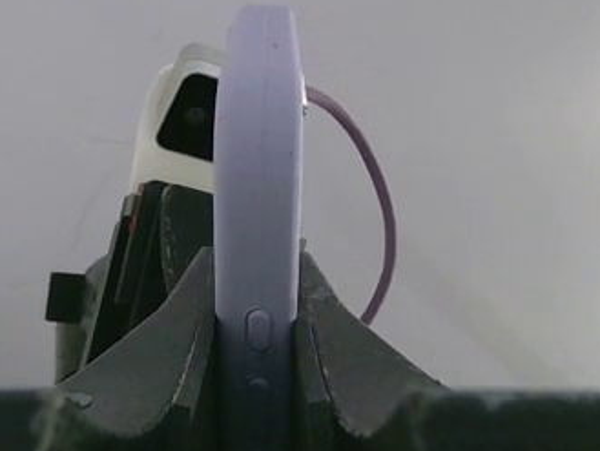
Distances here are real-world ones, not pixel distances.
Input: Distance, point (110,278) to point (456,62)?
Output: About 68.7 cm.
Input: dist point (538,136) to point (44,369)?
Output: About 67.3 cm.
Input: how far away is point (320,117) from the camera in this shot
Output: About 85.0 cm.
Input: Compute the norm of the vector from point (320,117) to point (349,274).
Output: About 19.7 cm.
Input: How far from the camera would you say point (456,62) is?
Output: About 87.1 cm.
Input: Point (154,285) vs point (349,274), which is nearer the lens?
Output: Point (154,285).
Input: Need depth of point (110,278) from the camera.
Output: About 27.6 cm.
